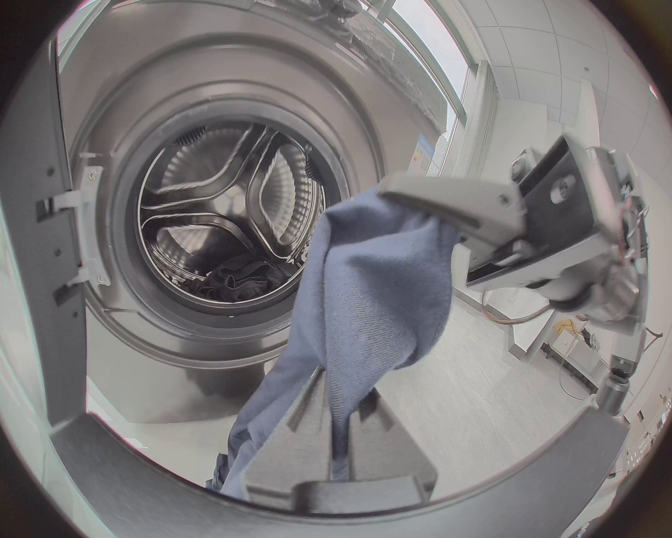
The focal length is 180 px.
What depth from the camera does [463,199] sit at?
0.218 feet

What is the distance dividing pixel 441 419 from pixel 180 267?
3.241ft

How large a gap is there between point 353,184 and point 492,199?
21.4 centimetres

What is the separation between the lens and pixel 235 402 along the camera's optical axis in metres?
0.323

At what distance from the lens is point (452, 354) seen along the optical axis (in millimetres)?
895

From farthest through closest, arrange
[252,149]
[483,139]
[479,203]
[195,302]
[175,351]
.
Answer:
[483,139] > [252,149] > [195,302] > [175,351] > [479,203]

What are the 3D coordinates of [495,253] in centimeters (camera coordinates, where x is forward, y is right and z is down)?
(7.5, 8.3, -0.8)

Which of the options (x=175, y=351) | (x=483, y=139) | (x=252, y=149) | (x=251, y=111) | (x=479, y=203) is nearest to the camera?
(x=479, y=203)

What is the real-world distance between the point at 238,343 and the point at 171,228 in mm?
342

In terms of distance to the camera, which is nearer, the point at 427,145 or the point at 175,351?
the point at 175,351

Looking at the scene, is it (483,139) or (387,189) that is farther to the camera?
(483,139)

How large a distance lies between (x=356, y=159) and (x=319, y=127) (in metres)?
0.070

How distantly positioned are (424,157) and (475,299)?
7.419 ft

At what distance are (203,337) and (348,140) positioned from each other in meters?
0.343

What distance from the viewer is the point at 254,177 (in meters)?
0.397

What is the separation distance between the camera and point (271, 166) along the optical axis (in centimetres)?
41.8

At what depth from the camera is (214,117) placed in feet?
0.405

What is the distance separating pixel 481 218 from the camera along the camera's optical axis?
0.207 ft

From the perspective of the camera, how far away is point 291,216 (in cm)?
52.6

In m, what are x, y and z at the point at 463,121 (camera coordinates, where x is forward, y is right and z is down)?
(1.376, 1.399, -1.612)

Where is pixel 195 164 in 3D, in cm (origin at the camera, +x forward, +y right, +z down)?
(31.5, -31.9, -23.7)

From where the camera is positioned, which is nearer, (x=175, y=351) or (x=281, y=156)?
(x=175, y=351)

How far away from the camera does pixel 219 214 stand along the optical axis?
396 millimetres
